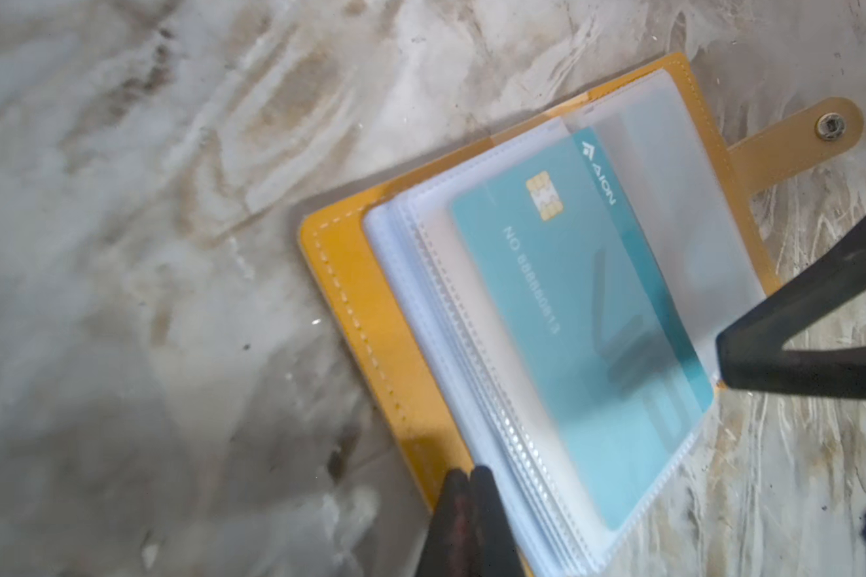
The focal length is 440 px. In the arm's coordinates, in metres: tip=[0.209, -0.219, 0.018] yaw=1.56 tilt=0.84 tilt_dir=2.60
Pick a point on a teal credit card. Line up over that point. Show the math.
Teal credit card: at (547, 221)
Going straight down, the gripper lands at: (440, 490)
Gap right in the picture ≈ 0.022 m
Gap up in the picture ≈ 0.059 m
Picture right, in the arm's axes = (cos(yaw), sin(yaw)) = (cos(1.56), sin(1.56)) = (0.011, 1.000)
Picture up, in the arm's axes = (-sin(yaw), cos(yaw)) = (-1.000, 0.011)
Move = gap right × picture right + gap up × picture up = 0.022 × (0.011, 1.000) + 0.059 × (-1.000, 0.011) = (-0.059, 0.023) m
Target = tip + move = (0.209, -0.219) + (-0.059, 0.023) = (0.150, -0.196) m
Distance to move = √((-0.059)² + 0.023²) = 0.063 m
Lined up before the move (within 0.02 m)? 0.063 ≥ 0.02, so no
